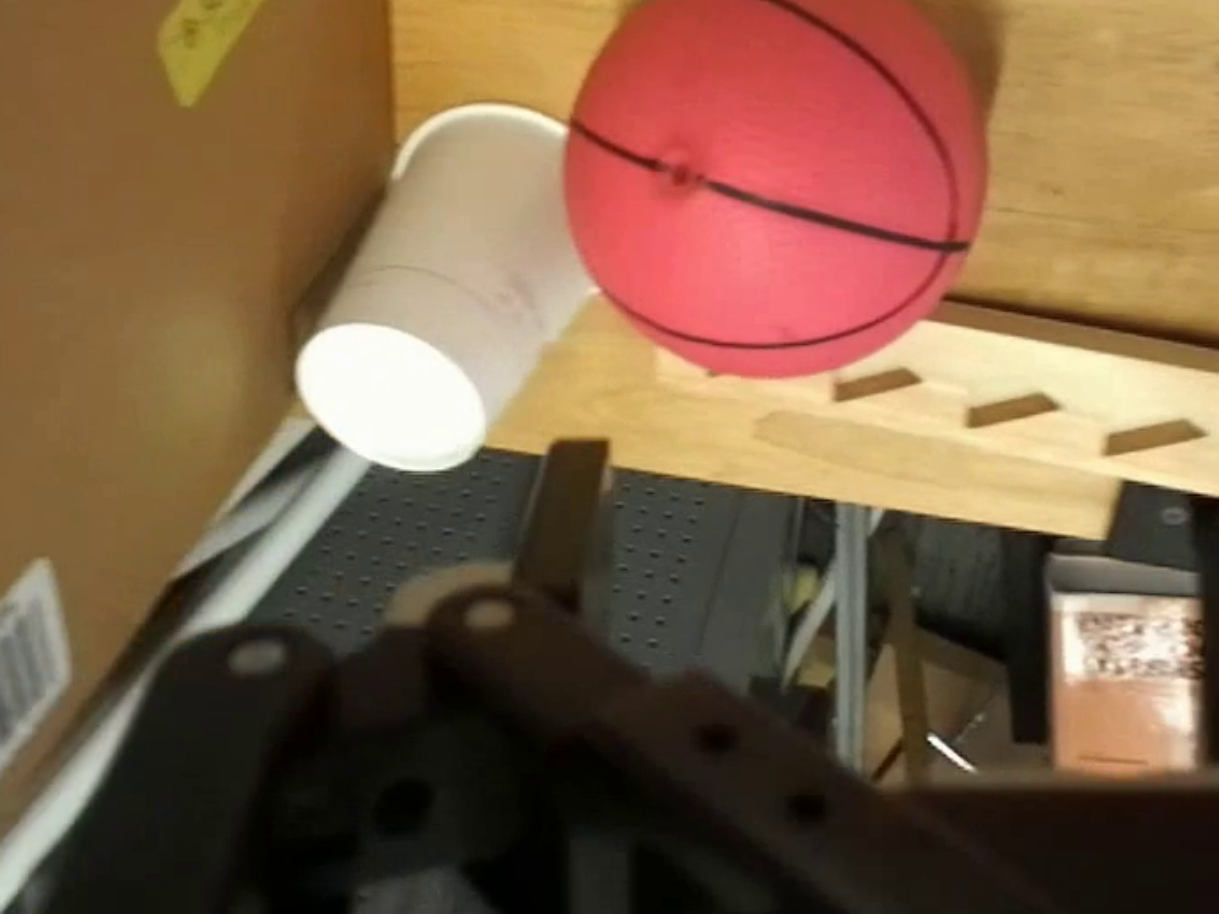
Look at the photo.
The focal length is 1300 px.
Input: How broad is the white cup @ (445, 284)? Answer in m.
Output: Something like 0.07 meters.
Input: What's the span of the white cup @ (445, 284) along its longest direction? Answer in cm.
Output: Approximately 13 centimeters.
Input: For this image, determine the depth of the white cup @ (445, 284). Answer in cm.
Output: About 40 centimeters.
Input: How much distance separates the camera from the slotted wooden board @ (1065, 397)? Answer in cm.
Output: I'd say 45 centimeters.
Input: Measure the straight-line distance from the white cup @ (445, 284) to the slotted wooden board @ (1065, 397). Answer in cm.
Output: Somewhere around 21 centimeters.
